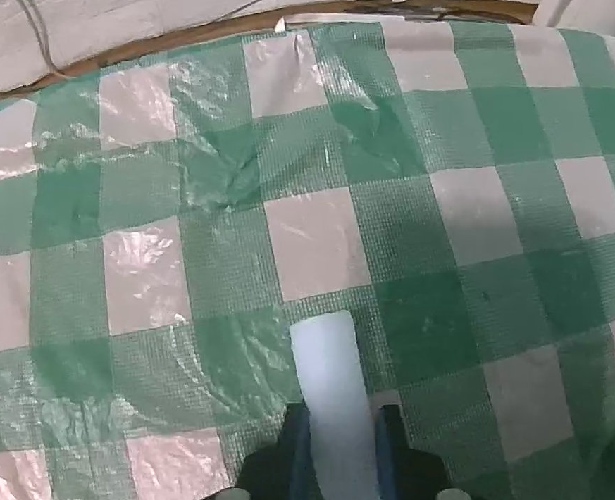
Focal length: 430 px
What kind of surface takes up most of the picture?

It is a surface covered with a shiny, wrinkled green-and-white checked cover.

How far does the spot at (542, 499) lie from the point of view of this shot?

11.2 cm.

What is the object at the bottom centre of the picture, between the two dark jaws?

A pale blue-white strip

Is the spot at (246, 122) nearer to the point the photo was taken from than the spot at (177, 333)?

No.

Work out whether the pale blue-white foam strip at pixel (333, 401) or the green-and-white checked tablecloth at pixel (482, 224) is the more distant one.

The green-and-white checked tablecloth.

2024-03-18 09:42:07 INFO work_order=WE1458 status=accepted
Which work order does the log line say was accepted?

WE1458

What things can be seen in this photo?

A checked tablecloth, a pale strip, dark gripper fingers and a cable

